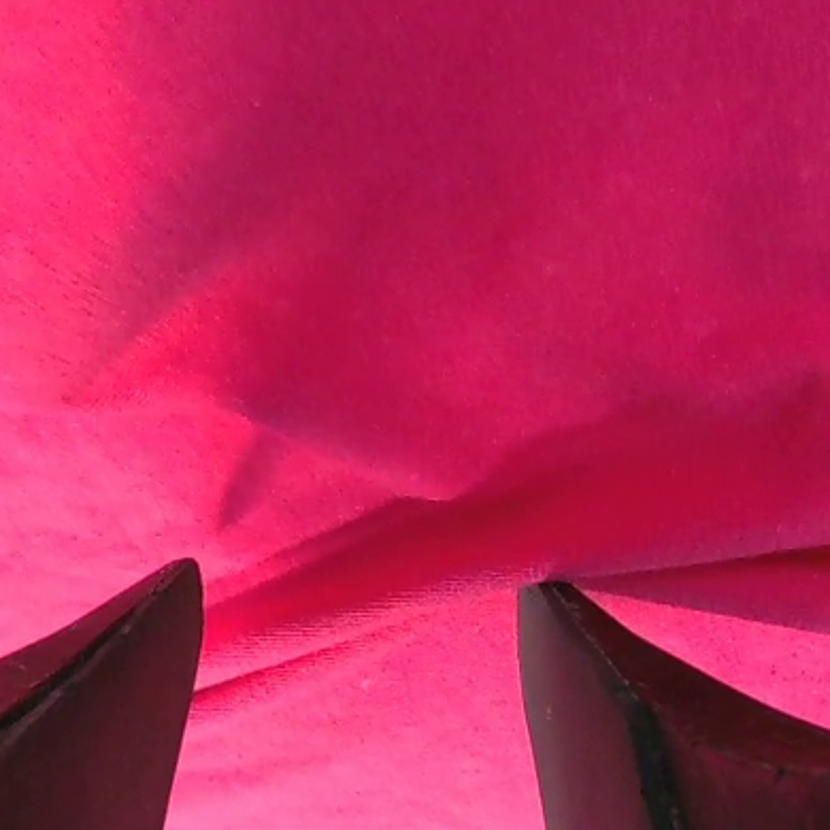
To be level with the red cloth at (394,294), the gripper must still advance 0.014 m.
